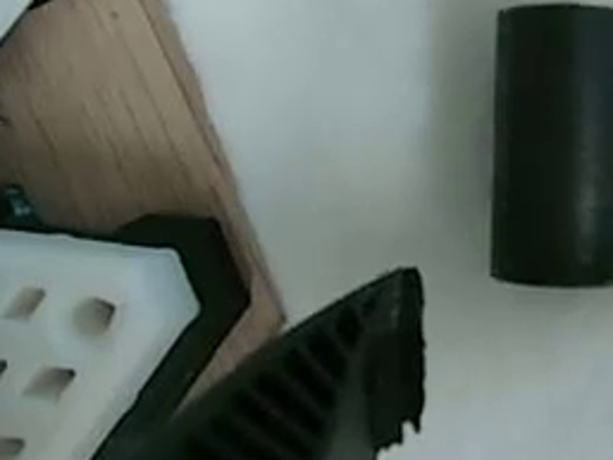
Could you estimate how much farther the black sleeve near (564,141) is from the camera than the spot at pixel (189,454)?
3 cm
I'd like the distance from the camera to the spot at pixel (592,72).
13 cm
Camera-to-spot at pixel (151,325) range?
14 cm
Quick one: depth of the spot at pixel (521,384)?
15 cm
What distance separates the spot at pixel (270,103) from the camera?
15 cm
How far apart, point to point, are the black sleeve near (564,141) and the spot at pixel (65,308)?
7 cm
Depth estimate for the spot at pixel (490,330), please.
15 cm
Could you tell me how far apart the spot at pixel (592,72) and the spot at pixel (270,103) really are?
5 cm
